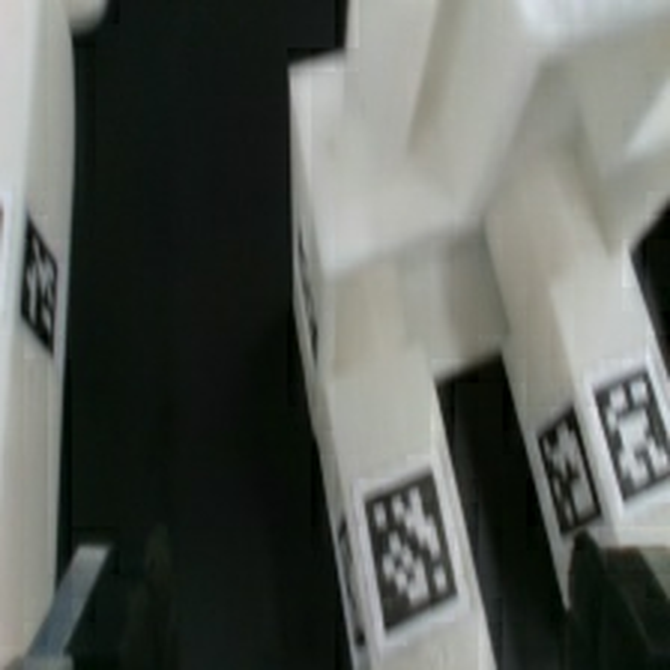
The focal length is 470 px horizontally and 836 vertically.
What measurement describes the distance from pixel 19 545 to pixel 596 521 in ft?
0.516

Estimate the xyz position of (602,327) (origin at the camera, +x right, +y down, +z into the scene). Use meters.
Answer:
(0.077, 0.000, 0.139)

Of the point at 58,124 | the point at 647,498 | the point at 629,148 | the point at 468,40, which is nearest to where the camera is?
the point at 468,40

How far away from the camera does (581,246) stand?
0.145 m

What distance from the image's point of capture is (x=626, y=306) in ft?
0.462

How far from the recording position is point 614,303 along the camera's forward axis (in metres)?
0.141

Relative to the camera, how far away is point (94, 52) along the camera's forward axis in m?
0.185

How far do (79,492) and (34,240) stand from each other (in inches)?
1.77

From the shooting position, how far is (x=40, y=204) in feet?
0.482

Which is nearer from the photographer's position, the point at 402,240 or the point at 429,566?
the point at 402,240

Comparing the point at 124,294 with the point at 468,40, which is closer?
the point at 468,40

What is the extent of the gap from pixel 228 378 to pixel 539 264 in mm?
102

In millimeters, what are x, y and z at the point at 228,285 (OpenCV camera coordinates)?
(-39, -9, 167)

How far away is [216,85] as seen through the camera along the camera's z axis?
0.186 meters

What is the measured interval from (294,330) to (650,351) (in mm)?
110

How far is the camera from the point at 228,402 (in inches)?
6.20

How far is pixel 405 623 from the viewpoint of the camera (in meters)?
0.115

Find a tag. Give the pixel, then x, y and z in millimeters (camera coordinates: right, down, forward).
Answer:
(405, 548), at (17, 31, 119)
